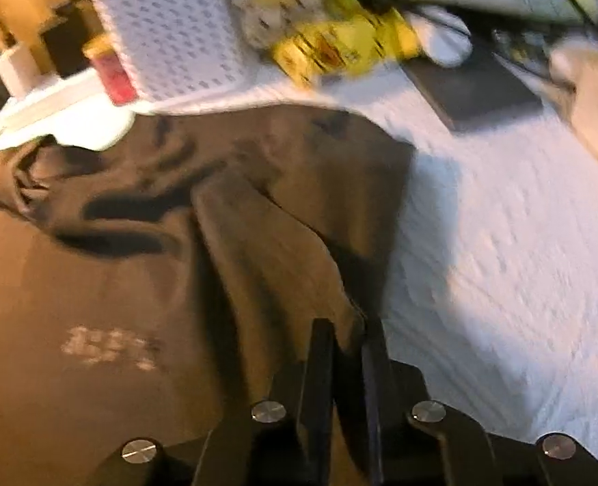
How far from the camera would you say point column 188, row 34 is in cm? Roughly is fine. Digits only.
27
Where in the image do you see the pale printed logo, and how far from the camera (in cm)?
column 113, row 351, 18 cm
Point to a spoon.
spoon not found
